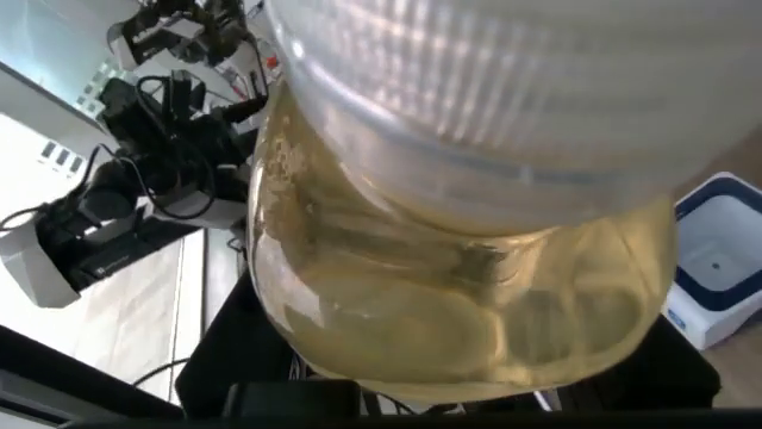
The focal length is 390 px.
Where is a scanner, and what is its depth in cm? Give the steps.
Pixel: (714, 255)
Edges: (712, 175), (712, 344)
Size in the image = 344 - 175 = 169 px
Real size ≈ 14.0 cm
Distance from the camera = focal length · real size / size in the image = 390 · 14.0 / 169 = 32.3 cm
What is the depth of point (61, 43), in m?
2.333
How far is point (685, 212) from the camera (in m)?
0.330
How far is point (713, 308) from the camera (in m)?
0.290
